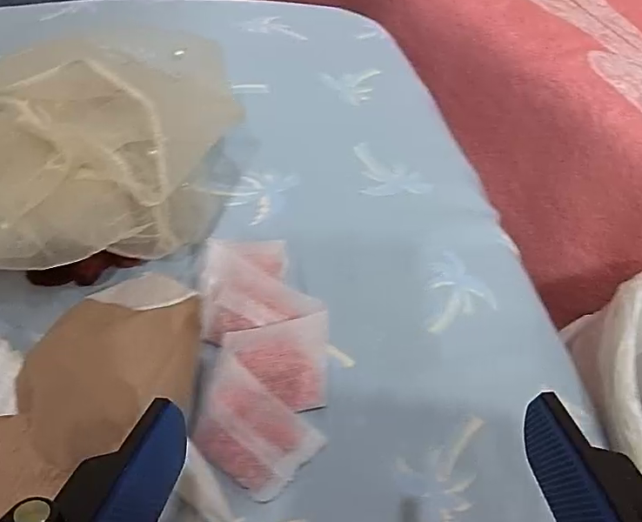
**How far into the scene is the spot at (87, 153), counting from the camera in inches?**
Looks like 7.3 inches.

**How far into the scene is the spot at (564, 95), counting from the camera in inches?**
Looks like 14.7 inches.

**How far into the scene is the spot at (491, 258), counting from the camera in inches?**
Looks like 11.4 inches.

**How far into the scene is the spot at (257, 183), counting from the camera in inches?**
Looks like 11.2 inches.

